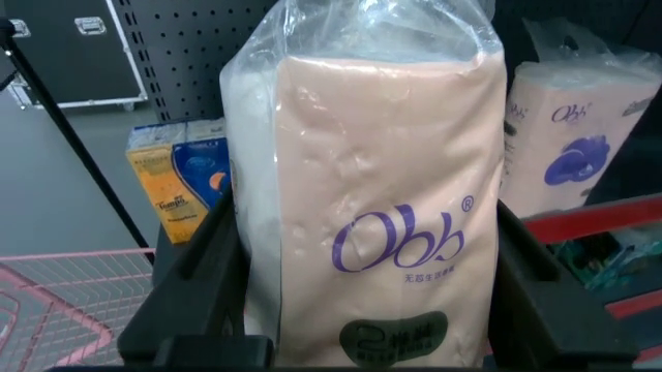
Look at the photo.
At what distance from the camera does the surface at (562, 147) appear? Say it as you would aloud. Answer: Thirty-eight centimetres
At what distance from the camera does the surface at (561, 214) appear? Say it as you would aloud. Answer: Forty-three centimetres
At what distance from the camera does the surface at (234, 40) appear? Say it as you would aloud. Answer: Fifty-one centimetres
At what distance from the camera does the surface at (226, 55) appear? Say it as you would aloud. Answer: Fifty-three centimetres
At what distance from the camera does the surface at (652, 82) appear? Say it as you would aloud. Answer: Thirty-five centimetres
